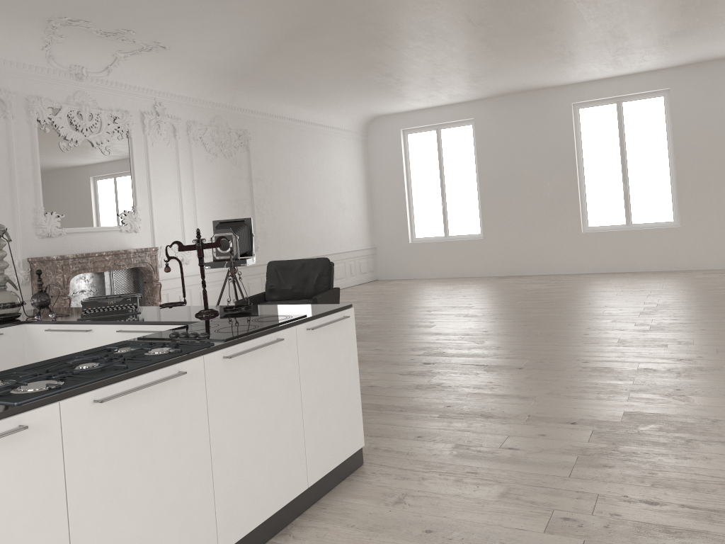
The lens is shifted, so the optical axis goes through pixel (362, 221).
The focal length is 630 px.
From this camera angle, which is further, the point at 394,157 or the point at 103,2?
the point at 394,157

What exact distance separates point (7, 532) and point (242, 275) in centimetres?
875

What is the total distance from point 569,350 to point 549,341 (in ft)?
1.59

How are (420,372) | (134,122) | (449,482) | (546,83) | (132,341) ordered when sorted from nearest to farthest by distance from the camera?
1. (132,341)
2. (449,482)
3. (420,372)
4. (134,122)
5. (546,83)

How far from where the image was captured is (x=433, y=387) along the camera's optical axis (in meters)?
4.91

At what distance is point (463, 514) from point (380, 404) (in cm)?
183

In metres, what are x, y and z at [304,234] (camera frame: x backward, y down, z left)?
(-12.17, 0.24, 1.12)

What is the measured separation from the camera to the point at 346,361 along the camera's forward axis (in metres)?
3.35

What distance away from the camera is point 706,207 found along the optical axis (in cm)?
1160

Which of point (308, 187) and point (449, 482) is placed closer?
point (449, 482)

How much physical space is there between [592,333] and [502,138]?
293 inches

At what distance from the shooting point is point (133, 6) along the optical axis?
261 inches

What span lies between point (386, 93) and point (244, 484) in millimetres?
10255

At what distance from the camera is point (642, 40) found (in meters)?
9.62

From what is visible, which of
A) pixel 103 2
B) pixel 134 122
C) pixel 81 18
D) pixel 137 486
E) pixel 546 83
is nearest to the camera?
pixel 137 486

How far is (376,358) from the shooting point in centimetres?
617

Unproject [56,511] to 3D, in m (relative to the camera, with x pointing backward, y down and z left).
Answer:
(-1.81, 0.84, 0.89)

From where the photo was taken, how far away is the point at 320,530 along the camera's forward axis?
274 cm

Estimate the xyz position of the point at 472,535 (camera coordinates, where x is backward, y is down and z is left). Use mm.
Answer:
(-2589, 1298, -455)

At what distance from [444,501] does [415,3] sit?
576 cm

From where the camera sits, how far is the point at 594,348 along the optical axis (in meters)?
5.83

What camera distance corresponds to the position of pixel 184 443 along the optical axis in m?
2.27
